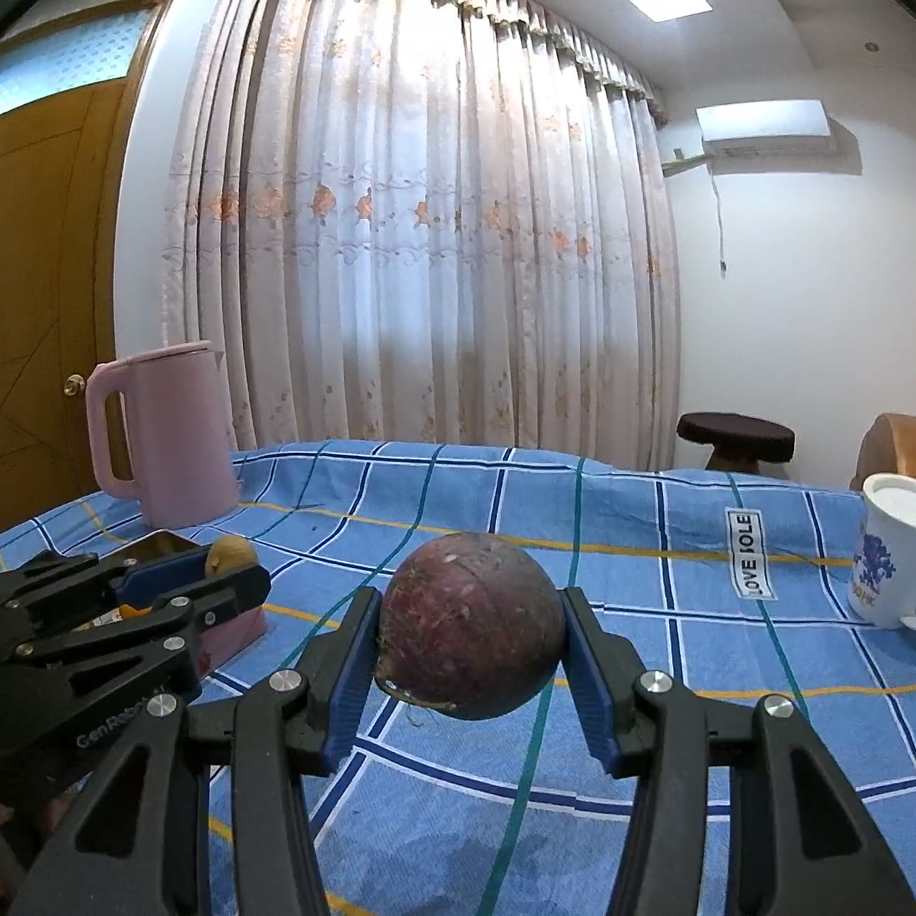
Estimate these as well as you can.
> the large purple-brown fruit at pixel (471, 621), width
around 4.6 cm
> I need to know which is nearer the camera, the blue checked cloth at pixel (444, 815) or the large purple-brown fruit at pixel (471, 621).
the large purple-brown fruit
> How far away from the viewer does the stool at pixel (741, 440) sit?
around 164.2 cm
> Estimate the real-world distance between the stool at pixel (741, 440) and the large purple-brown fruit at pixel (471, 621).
around 199.0 cm
